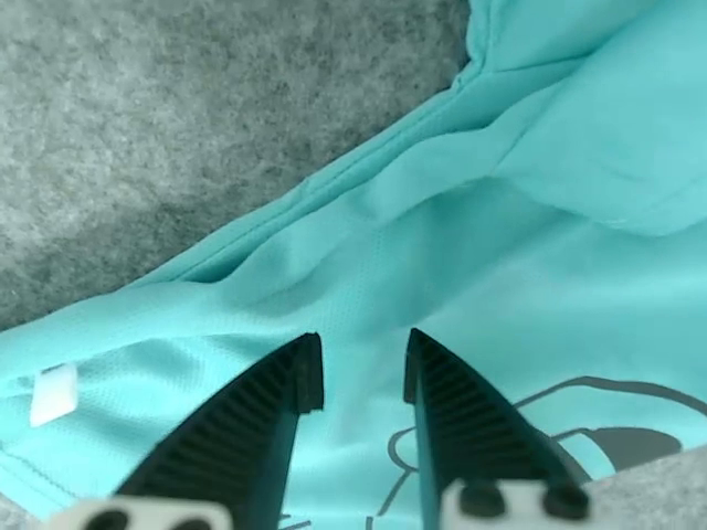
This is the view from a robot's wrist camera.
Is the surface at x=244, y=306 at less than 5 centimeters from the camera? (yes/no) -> No
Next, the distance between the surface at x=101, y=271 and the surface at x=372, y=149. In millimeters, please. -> 83 millimeters
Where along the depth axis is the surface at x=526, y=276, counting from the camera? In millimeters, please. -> 134 millimeters
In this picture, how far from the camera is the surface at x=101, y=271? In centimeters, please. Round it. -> 14 centimeters
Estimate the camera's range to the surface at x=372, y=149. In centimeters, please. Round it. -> 12 centimeters
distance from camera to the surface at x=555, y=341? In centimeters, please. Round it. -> 14 centimeters
